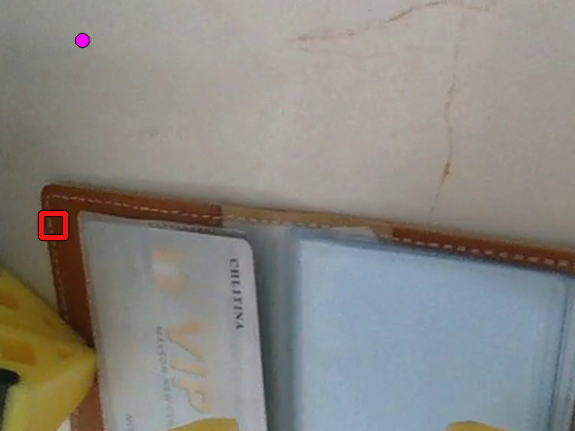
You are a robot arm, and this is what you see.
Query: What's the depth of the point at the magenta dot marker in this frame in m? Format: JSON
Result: {"estimate_m": 0.160}
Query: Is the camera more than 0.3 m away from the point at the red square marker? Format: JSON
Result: {"estimate": false}
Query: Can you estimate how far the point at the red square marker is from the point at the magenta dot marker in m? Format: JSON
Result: {"estimate_m": 0.052}
